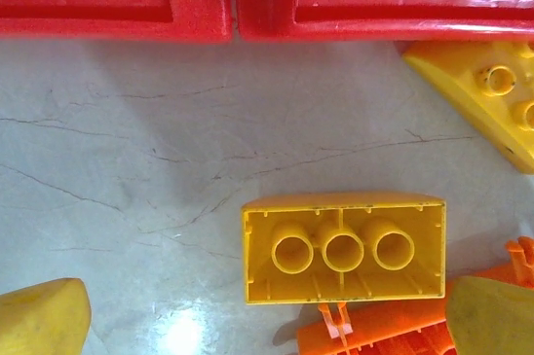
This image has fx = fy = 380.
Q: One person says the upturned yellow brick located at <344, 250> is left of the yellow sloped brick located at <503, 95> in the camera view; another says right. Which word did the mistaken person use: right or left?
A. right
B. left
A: A
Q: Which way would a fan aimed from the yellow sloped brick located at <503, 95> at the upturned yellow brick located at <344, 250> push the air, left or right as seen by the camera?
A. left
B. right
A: A
